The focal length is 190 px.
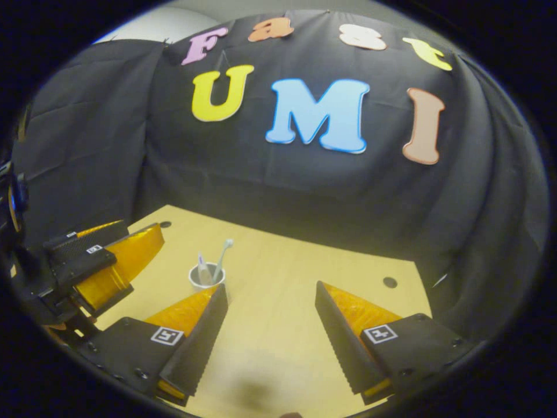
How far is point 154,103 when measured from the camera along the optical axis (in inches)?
27.54

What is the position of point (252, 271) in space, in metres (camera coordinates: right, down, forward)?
(-0.075, 0.203, 0.503)

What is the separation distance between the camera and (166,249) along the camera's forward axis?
20.76 inches

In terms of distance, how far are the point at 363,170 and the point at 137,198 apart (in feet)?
3.934

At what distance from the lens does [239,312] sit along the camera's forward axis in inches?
14.27

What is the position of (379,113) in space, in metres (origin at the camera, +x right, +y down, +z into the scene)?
(0.337, -0.360, 0.471)

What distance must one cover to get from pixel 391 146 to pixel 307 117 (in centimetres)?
30.6

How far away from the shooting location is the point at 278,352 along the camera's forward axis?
26.6 centimetres

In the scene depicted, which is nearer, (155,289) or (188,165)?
(155,289)

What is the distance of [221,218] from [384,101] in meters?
0.866

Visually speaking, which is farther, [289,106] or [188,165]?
[188,165]

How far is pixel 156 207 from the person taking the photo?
3.213 ft

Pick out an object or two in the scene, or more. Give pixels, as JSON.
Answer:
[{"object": "cup", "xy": [206, 278]}]

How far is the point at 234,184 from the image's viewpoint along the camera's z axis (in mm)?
745

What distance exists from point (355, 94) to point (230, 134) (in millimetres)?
501

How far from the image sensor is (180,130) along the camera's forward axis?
0.721 m

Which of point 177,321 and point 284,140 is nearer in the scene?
point 177,321

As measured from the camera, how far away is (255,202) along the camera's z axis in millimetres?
748
